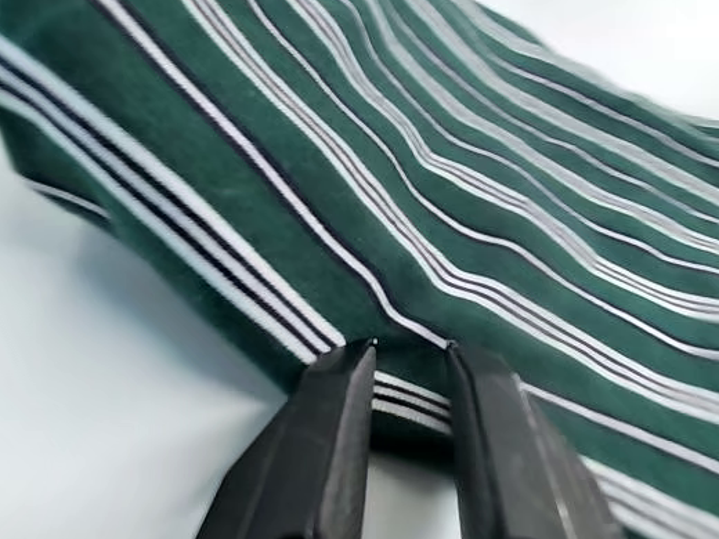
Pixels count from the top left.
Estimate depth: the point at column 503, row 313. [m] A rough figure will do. It's roughly 0.10m from the lens.
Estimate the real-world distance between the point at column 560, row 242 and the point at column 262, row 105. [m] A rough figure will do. I'd say 0.09m.
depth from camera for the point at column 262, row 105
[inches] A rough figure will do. Close to 4in.
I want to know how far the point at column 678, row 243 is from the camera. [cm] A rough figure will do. I'd say 14cm.
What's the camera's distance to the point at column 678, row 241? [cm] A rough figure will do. Maybe 14cm.
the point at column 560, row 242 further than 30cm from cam No
